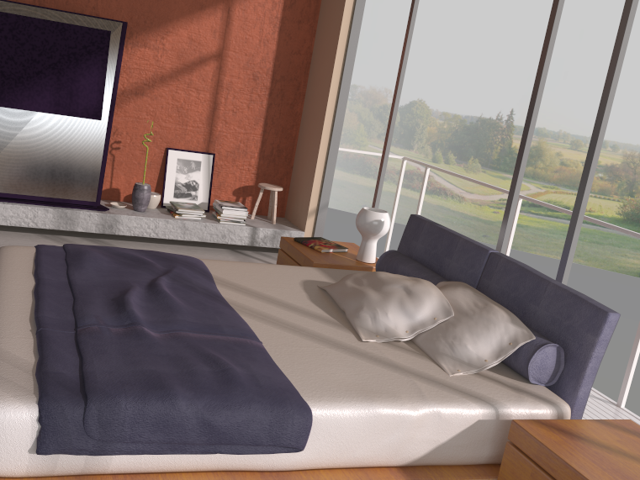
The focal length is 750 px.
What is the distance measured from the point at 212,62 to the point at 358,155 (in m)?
17.4

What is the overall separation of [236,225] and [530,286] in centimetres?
360

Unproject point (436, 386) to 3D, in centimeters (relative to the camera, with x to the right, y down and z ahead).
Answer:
(45, 57, 294)

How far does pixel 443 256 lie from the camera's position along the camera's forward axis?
4139 millimetres

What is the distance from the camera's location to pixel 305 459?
2.60 m

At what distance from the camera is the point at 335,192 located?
24.4 metres

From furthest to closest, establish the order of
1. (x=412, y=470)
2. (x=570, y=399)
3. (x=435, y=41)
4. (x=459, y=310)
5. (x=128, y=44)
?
(x=435, y=41)
(x=128, y=44)
(x=459, y=310)
(x=570, y=399)
(x=412, y=470)

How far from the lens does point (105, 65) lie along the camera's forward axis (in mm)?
6026

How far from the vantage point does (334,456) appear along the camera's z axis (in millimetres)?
2644

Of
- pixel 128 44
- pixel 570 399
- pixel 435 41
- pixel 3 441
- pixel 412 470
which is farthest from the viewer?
pixel 435 41

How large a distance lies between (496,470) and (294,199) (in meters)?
4.56

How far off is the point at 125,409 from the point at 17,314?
2.77 feet

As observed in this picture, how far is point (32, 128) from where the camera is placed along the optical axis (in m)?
5.91

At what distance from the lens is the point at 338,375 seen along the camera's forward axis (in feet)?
9.40

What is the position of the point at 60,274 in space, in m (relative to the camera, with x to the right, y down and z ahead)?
(-1.20, 0.16, 3.40)

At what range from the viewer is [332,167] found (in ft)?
22.3

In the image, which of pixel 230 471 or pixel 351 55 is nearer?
pixel 230 471

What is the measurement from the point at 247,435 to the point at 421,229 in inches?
88.2

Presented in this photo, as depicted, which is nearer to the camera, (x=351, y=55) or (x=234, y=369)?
(x=234, y=369)

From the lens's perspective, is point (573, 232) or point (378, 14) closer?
point (573, 232)

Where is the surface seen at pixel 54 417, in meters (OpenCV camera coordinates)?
(-0.80, 0.53, 2.21)

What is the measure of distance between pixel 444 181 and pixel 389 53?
434 cm

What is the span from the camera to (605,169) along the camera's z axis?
71.9 feet
